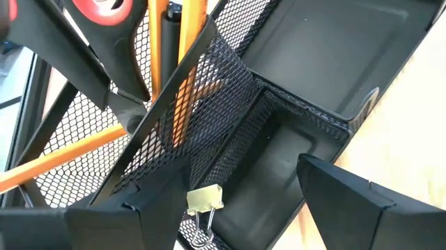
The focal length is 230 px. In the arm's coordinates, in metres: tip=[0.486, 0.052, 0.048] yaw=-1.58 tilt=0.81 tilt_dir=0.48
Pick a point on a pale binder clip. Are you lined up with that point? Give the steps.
Pale binder clip: pixel (204, 200)
Going straight down, the gripper lands at: (271, 176)
Gap right in the picture ≈ -0.012 m
Gap up in the picture ≈ -0.016 m
Picture right, in the arm's axes = (cos(yaw), sin(yaw)) = (cos(-1.58), sin(-1.58)) = (-0.009, -1.000)
Picture up, in the arm's axes = (-sin(yaw), cos(yaw)) = (1.000, -0.009)
Move = gap right * picture right + gap up * picture up = -0.012 * (-0.009, -1.000) + (-0.016) * (1.000, -0.009) = (-0.016, 0.012) m
Goal = tip + move = (0.486, 0.052) + (-0.016, 0.012) = (0.470, 0.064) m
Length of the move = sqrt((-0.016)^2 + 0.012^2) = 0.02000 m
Lined up (within 0.02 m)? 0.02000 >= 0.02, so no
